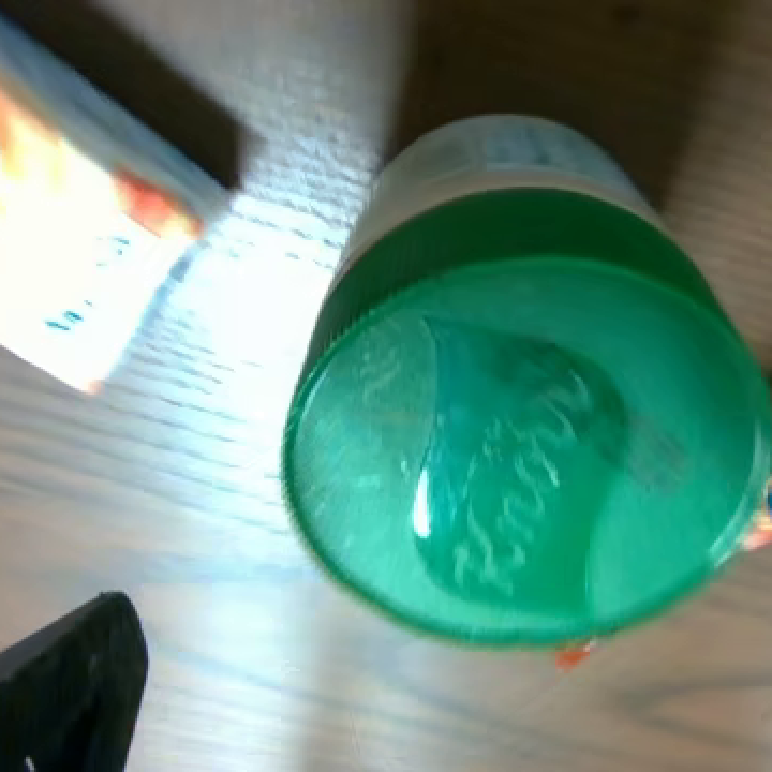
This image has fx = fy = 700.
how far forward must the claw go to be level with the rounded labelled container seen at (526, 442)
0.9 centimetres.
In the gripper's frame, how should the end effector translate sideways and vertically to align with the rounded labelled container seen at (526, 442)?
Right: 0.6 centimetres, up: 2.6 centimetres.
